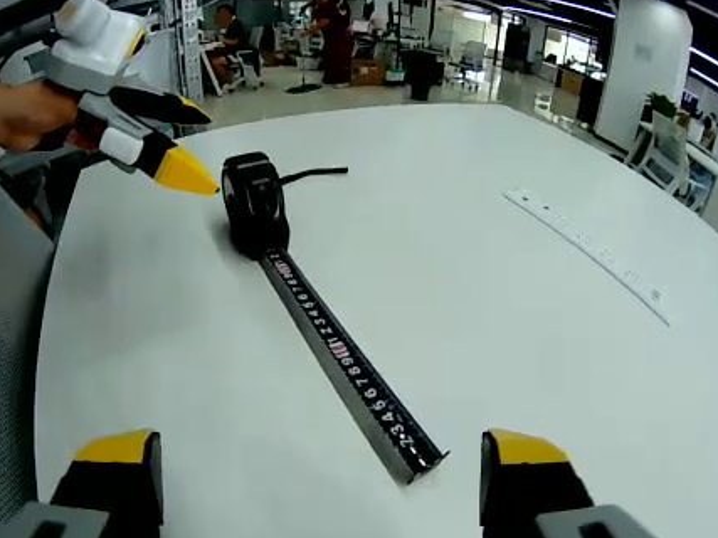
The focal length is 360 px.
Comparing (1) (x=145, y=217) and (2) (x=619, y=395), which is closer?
(2) (x=619, y=395)

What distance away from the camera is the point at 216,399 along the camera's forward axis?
8.06 inches

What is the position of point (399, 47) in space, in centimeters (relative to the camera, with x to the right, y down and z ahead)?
(64.2, -314.2, 434.5)

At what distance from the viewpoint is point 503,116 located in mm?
859

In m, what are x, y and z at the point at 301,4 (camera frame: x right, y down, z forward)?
(-0.848, -4.473, 4.713)

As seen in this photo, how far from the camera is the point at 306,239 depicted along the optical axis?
0.34 metres

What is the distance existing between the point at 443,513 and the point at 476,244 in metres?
0.27

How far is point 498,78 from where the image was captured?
4.93 metres

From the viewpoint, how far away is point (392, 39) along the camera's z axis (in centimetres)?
438.5

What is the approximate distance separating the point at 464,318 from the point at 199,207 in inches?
12.28

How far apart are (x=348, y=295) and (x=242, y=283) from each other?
0.09 m

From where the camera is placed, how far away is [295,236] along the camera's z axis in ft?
1.14

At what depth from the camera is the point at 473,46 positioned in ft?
15.85

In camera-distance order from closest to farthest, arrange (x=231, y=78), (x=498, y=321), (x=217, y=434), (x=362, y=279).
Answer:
(x=217, y=434) < (x=498, y=321) < (x=362, y=279) < (x=231, y=78)

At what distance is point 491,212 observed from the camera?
418 mm

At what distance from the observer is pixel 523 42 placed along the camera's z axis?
4.89m

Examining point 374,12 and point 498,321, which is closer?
point 498,321

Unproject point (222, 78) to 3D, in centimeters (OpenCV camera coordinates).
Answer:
(-159.6, -232.2, 361.5)

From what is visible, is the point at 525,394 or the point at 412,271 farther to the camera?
the point at 412,271

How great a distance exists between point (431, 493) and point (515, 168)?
0.53m

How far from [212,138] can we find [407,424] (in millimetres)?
572

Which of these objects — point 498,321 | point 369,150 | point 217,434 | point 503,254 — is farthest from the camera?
point 369,150

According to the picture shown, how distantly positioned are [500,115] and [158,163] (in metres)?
0.92
